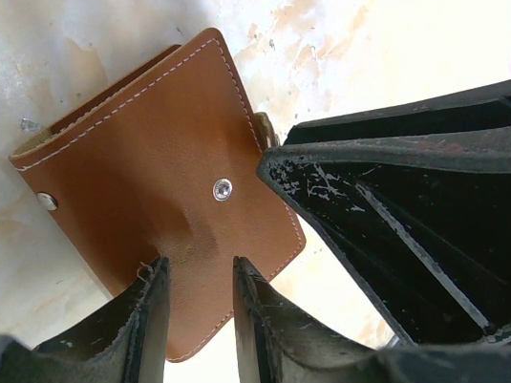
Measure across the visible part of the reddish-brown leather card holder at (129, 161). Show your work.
True size ≈ 7.8 cm
Edges: (88, 262), (263, 147)
Size in pixels = √((263 − 88)² + (262 − 147)²) = 209 px
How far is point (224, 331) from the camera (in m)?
0.201
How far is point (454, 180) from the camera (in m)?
0.096
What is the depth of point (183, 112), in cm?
13.6
